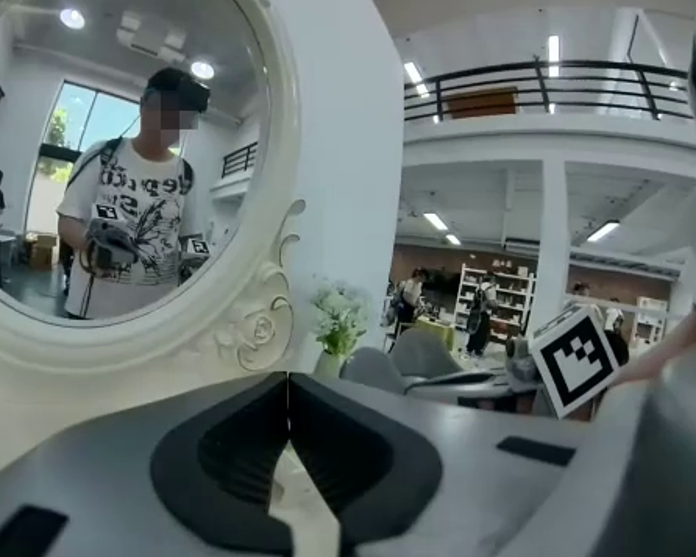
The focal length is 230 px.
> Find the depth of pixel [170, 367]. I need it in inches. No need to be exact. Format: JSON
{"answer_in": 10}
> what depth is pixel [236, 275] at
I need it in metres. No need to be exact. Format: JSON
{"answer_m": 0.30}
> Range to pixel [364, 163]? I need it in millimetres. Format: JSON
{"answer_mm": 635}
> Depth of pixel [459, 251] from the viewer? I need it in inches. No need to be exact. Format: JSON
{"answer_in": 215}
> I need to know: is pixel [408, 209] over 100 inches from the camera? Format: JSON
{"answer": true}
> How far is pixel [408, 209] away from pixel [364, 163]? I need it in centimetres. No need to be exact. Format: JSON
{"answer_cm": 429}
